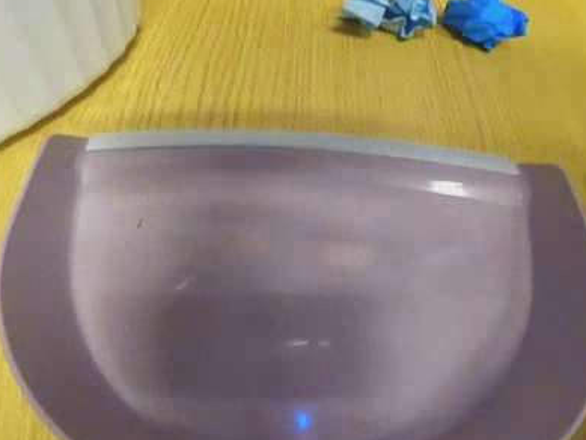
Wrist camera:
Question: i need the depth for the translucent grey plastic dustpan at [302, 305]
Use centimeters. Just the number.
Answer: 16.0

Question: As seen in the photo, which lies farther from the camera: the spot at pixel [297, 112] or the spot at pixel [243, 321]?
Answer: spot at pixel [297, 112]

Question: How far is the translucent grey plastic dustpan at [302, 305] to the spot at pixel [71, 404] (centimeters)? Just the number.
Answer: 8.3

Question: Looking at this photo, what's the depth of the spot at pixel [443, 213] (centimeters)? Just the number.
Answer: 17.7

